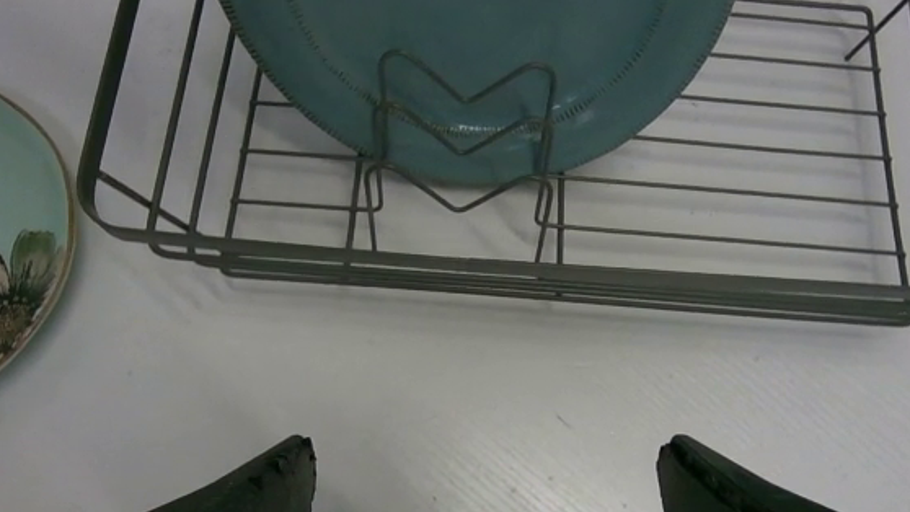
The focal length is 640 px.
Does the pale green plate at (20, 224) lie to the left of the gripper? Return JSON.
Answer: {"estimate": true}
What's the horizontal direction, as seen in this image, that the dish rack at (764, 203) should be moved to line up with the gripper? Return JSON.
Answer: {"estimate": "left"}
